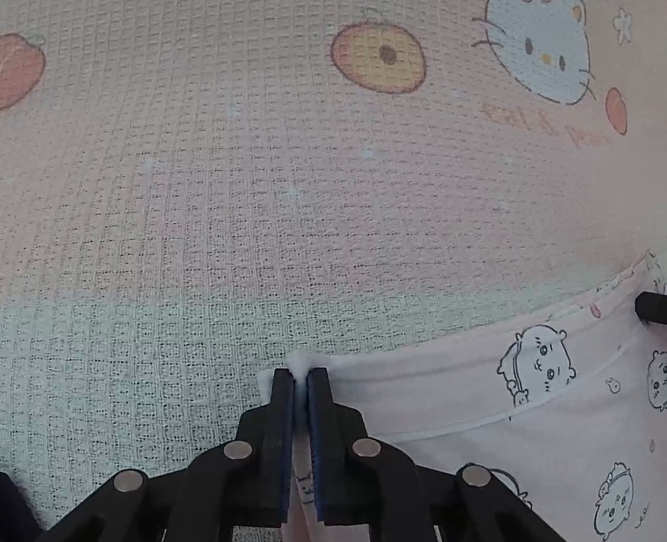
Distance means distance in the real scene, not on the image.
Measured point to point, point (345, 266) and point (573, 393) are 16 centimetres apart.
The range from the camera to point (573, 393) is 17 centimetres.
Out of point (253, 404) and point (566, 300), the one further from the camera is point (566, 300).
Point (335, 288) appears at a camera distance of 17 centimetres.
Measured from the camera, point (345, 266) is 18 centimetres away.
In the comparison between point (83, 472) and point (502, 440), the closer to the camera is point (83, 472).
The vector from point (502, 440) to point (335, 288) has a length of 11 centimetres.
